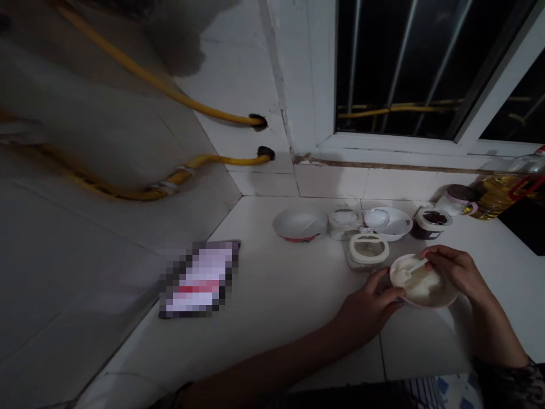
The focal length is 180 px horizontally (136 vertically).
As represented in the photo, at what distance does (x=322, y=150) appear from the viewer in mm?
456

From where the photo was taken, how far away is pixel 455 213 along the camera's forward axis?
36.7 cm

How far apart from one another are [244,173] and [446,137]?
57.2 centimetres

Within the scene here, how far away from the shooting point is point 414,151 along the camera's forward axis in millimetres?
368

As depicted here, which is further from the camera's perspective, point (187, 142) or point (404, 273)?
point (187, 142)

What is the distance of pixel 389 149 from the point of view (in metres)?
0.389

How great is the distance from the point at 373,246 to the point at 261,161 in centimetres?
38.4

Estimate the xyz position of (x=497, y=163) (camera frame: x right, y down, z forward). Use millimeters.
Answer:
(571, -155, 281)

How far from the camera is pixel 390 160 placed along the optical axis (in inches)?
15.91

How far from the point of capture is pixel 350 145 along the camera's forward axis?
1.384ft

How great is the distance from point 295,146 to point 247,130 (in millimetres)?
103

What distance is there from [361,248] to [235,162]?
0.402 meters

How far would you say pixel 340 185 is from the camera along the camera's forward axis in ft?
1.653

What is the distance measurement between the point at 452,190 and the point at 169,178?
0.650 m

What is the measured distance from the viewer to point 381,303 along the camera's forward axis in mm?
222

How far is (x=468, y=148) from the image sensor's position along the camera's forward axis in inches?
12.13

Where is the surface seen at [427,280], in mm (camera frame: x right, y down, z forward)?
(256, 187, 238)

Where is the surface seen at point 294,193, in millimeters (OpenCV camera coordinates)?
(61, -44, 581)

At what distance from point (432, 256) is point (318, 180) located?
0.380m
